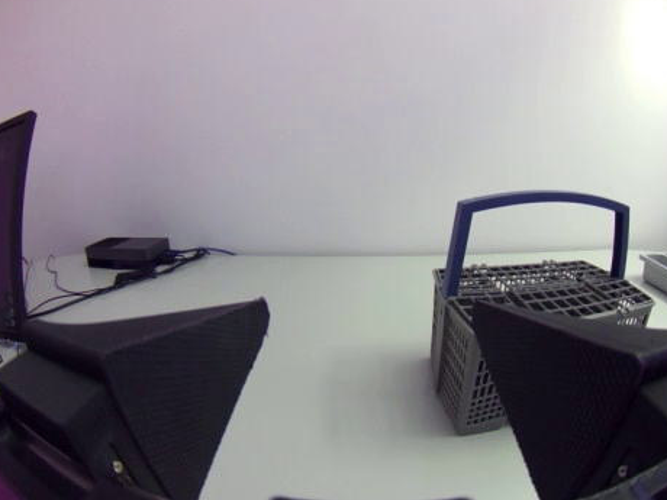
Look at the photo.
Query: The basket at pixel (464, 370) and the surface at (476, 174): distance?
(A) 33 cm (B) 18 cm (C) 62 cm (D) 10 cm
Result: C
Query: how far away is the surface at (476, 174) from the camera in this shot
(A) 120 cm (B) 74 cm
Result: B
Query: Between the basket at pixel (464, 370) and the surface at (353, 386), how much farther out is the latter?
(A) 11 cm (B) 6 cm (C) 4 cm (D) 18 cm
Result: A
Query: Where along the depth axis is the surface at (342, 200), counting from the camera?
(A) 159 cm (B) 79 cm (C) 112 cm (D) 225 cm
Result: B
